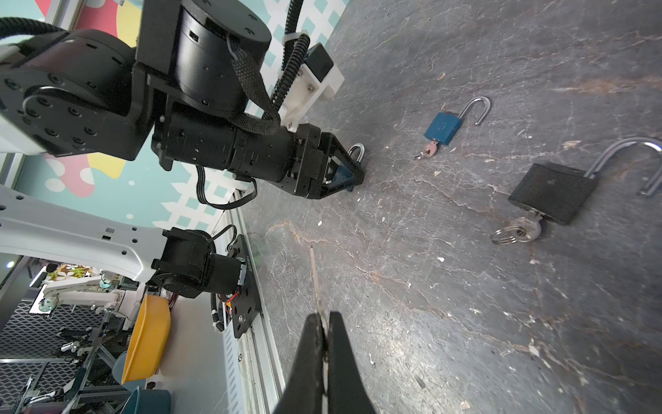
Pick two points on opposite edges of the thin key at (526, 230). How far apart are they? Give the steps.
Real size ≈ 1.9 cm
Opposite edges: (526, 212), (526, 242)
Apparent size = 242 - 212 = 30 px
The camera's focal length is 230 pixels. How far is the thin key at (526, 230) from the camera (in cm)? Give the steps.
Distance from the camera = focal length * real size / apparent size = 230 * 1.9 / 30 = 14.6 cm
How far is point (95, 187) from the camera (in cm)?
55.0
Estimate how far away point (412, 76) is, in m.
0.293
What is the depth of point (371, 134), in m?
0.314
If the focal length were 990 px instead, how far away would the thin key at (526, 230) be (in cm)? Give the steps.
Distance from the camera = focal length * real size / apparent size = 990 * 1.9 / 30 = 62.7 cm
